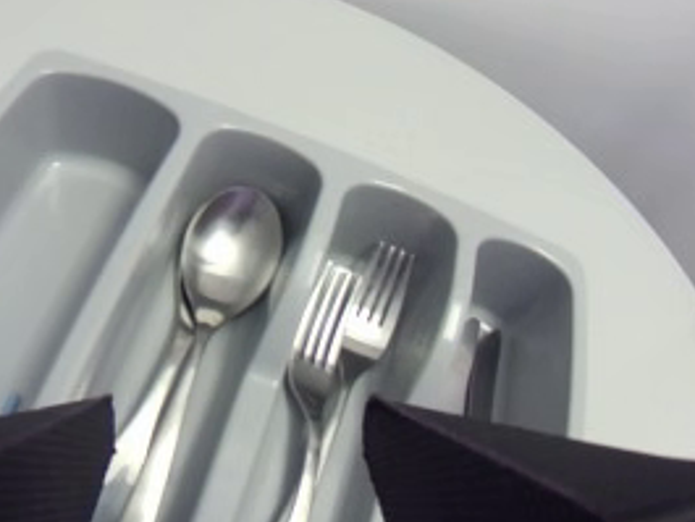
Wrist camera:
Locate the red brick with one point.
red brick not visible

I'd like the distance from the camera to the fork located at (357, 313). In millimetres, please.
approximately 278 mm

Estimate how far the surface at (507, 413) lies from the surface at (77, 295) in the physical scene. In millimetres, please.
approximately 209 mm

how far away is the surface at (570, 415) from the camera in this shot
In millimetres, please.
approximately 236 mm

Is it more than 100 mm from the camera to the spoon located at (216, 245)? Answer yes or no.
yes

